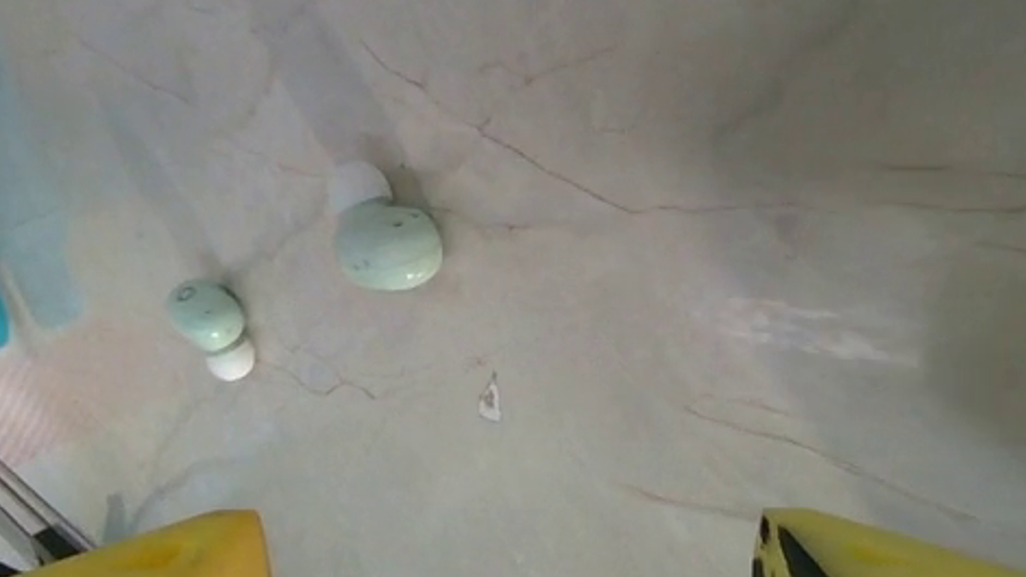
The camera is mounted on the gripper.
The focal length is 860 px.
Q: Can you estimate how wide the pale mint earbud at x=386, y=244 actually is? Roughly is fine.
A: 0.02 m, roughly.
